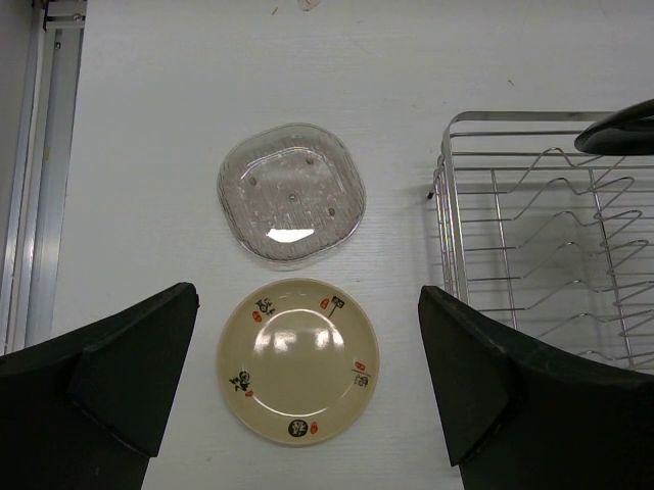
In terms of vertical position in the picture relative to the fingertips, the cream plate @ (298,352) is further down.
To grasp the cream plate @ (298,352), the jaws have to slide left.
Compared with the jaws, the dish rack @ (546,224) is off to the right.
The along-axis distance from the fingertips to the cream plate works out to 8.6 cm.
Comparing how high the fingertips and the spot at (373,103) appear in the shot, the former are lower.
